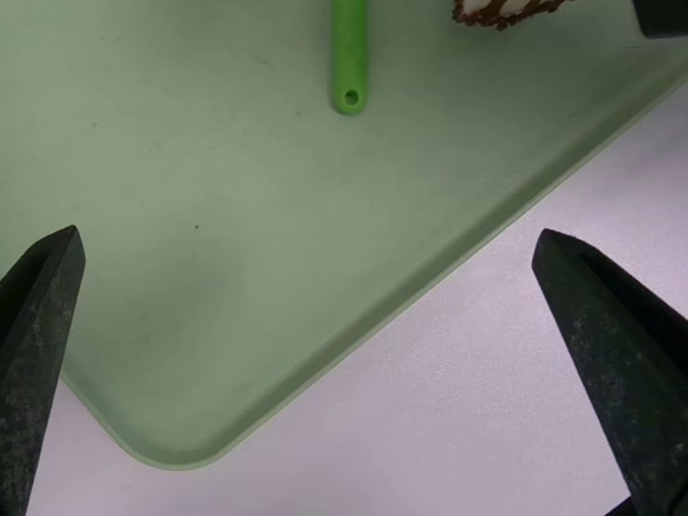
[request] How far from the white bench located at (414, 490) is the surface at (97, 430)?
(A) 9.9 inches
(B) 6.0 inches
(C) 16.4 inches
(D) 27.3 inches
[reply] B
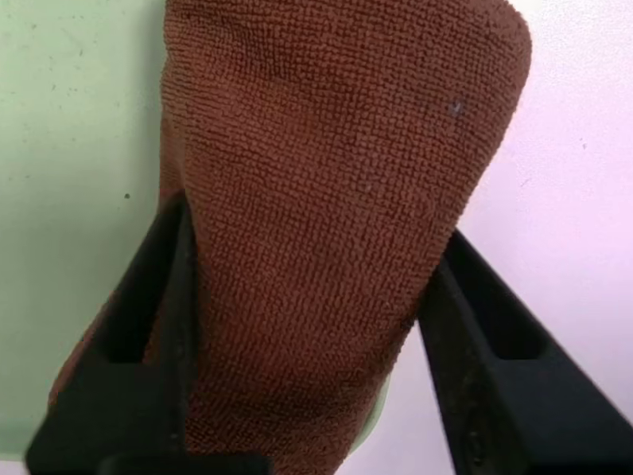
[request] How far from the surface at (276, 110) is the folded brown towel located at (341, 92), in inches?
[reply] 0.5 inches
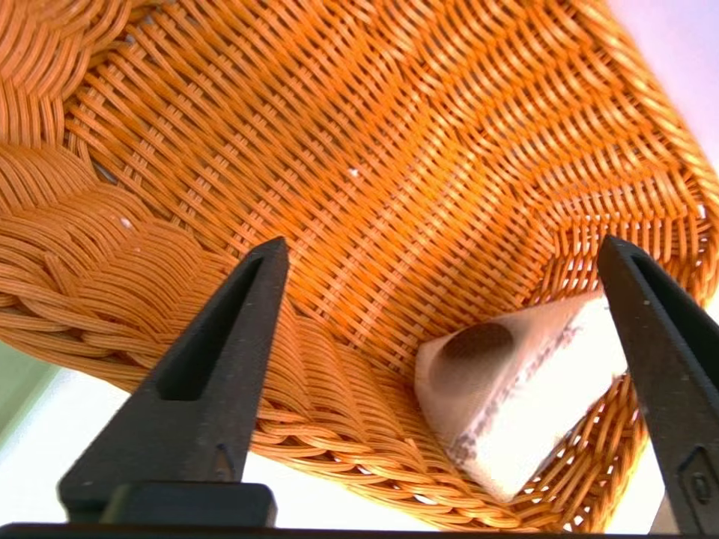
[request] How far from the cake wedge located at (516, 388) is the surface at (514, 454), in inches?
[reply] 1.0 inches
